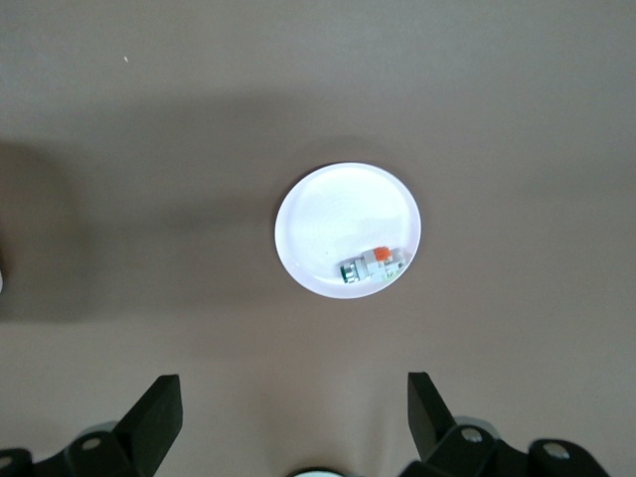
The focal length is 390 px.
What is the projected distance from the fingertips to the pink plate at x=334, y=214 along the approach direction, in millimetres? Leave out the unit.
334
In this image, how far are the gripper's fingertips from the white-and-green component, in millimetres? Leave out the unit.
334
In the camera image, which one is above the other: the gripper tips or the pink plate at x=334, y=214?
the pink plate at x=334, y=214
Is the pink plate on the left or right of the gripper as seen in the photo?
right
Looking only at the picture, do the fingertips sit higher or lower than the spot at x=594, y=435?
higher
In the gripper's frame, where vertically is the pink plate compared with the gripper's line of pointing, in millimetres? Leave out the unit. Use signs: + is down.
-54
